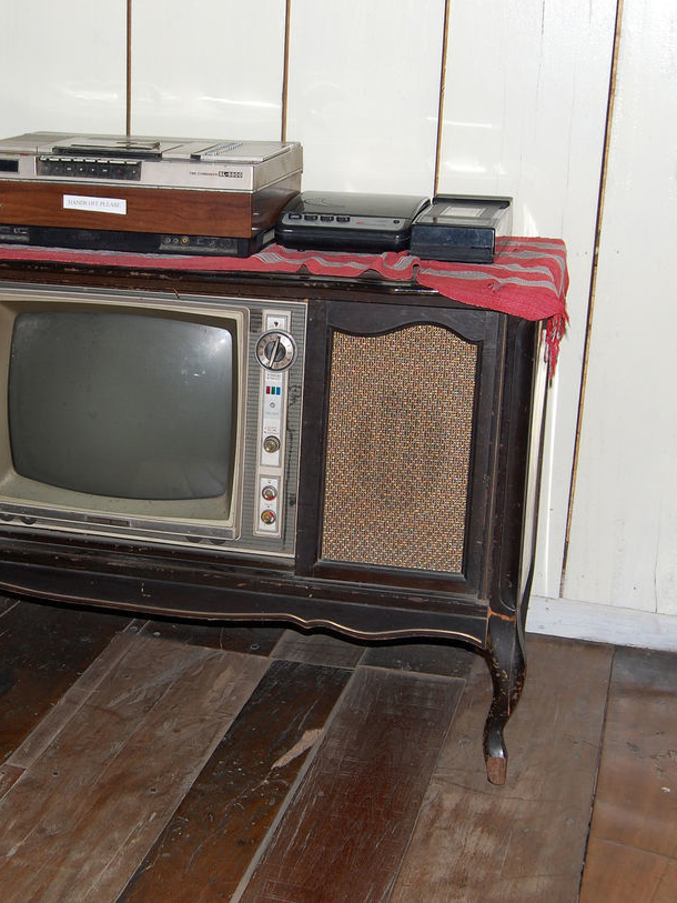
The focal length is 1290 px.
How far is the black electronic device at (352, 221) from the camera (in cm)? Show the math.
Edges: (278, 220), (412, 225)
Physical size ≈ 19.1 cm
Size in the image = sqrt((412 - 278)^2 + (225 - 220)^2) = 134 px
Distance = focal length * physical size / size in the image = 1290 * 19.1 / 134 = 183.9 cm
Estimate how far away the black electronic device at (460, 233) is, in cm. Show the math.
Edges: (411, 229), (510, 229)
Physical size ≈ 13.7 cm
Size in the image = 510 - 411 = 99 px
Distance = focal length * physical size / size in the image = 1290 * 13.7 / 99 = 178.5 cm
